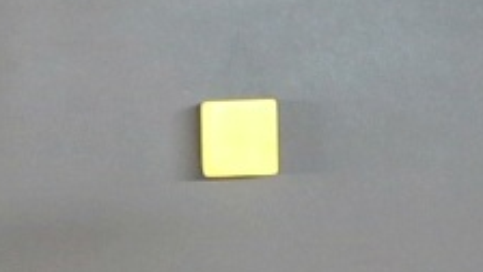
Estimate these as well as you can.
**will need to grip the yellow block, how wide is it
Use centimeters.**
5.0 cm

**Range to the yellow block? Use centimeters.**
55.6 cm

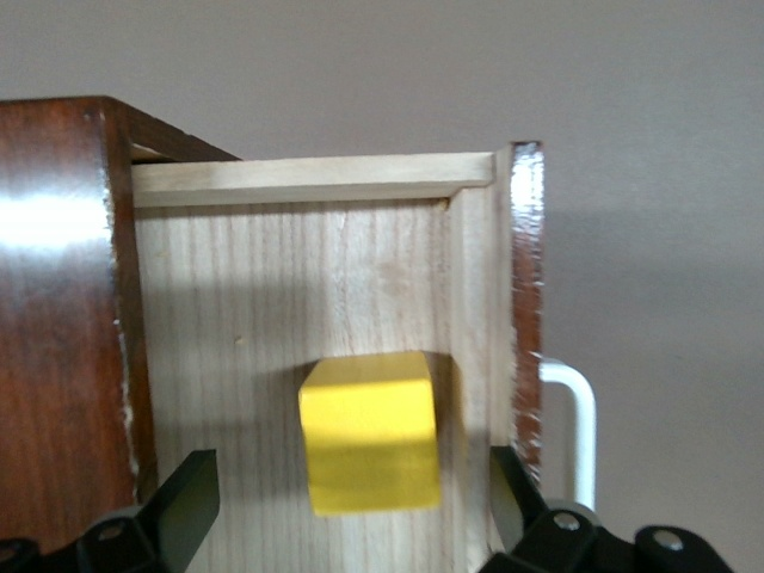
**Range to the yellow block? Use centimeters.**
15.4 cm

